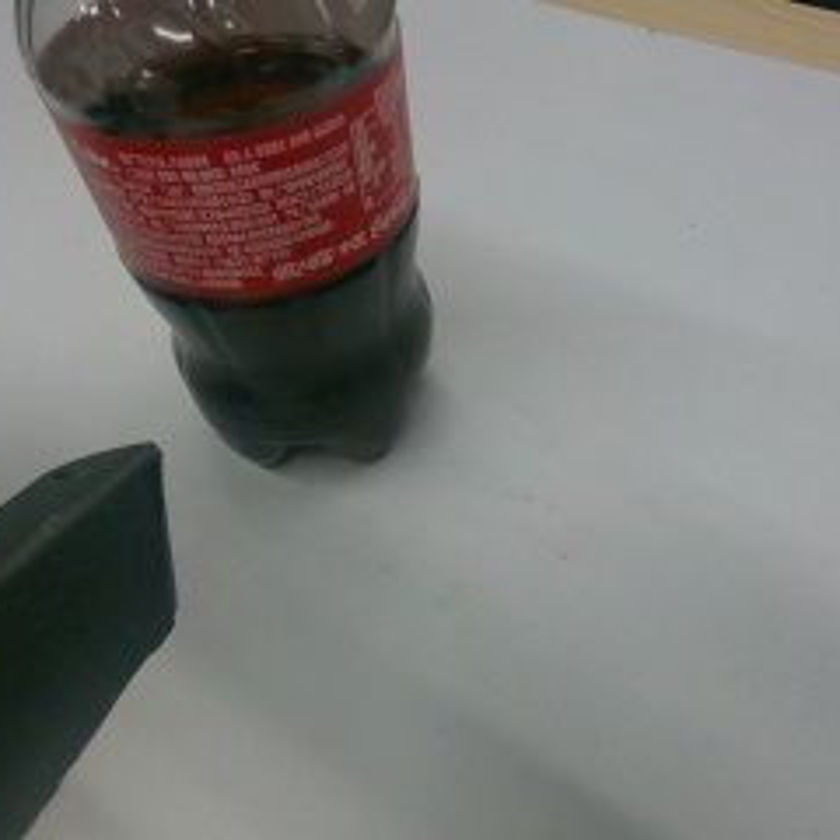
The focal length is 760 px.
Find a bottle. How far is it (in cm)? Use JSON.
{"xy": [229, 99], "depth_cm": 11.9}
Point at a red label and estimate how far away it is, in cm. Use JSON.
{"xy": [250, 215], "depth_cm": 13.1}
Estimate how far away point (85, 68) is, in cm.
11.9
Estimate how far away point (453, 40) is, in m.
0.32
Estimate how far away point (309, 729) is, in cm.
15.1
